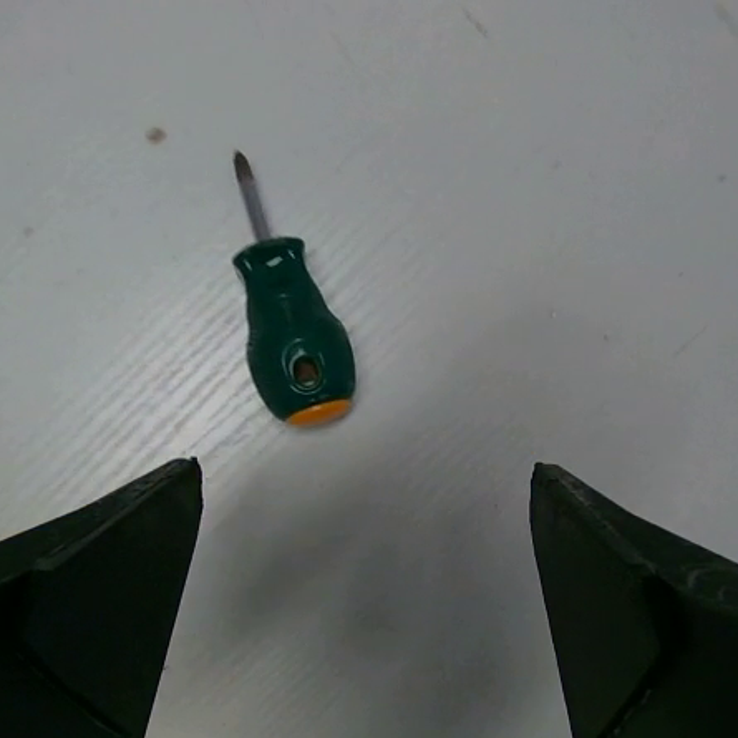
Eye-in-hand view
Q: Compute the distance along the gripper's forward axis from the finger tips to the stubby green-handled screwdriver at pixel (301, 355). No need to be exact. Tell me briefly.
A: 2 inches ahead.
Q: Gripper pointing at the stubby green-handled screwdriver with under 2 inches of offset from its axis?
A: yes
